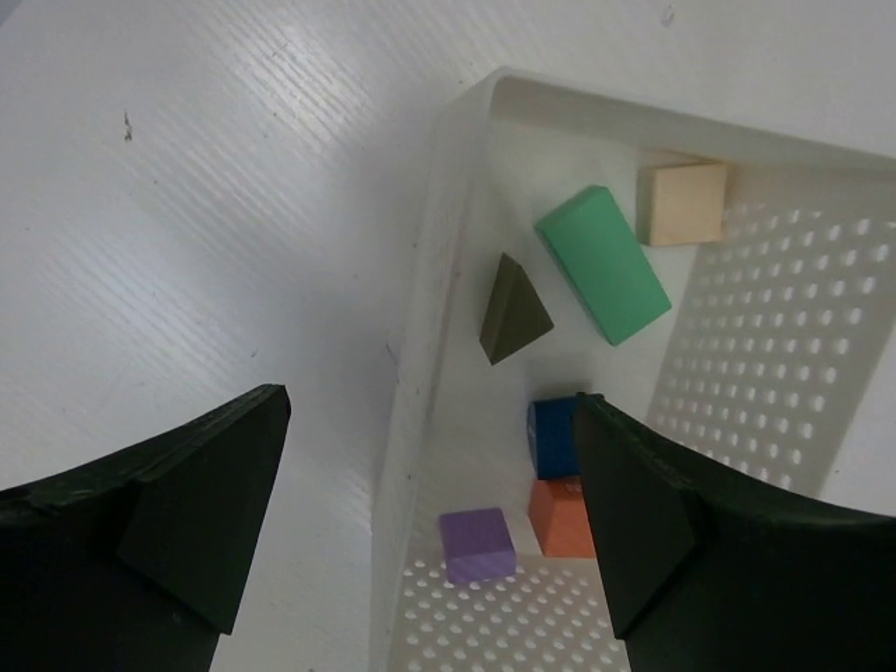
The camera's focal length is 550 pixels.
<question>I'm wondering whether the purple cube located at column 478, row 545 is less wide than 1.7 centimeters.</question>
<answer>No</answer>
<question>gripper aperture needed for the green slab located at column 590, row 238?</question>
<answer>3.1 centimeters</answer>
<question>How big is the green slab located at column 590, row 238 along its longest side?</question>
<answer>6.1 centimeters</answer>
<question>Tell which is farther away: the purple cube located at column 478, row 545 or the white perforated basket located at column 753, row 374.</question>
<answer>The purple cube</answer>
